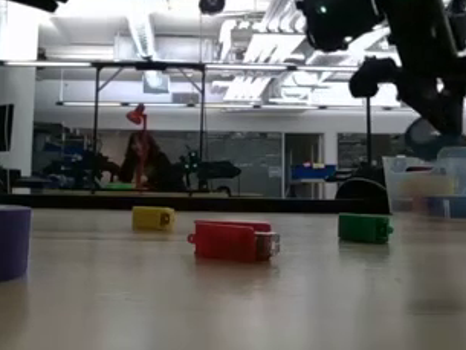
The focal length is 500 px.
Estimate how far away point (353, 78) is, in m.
0.61
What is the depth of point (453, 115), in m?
0.56
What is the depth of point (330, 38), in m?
0.55
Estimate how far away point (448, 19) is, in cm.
54.1
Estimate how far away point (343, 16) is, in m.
0.54
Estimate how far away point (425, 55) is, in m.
0.53
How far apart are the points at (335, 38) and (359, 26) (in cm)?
2.9
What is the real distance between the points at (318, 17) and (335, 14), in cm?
1.8
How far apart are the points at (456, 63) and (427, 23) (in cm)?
6.0
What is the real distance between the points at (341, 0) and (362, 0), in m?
0.02
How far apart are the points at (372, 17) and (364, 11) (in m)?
0.02
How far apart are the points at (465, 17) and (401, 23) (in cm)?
10.1
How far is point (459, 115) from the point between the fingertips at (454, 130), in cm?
3.1
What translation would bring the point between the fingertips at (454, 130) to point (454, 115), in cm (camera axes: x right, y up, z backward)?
-1.8, 1.7, 3.2
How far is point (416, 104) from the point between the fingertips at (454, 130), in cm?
6.5
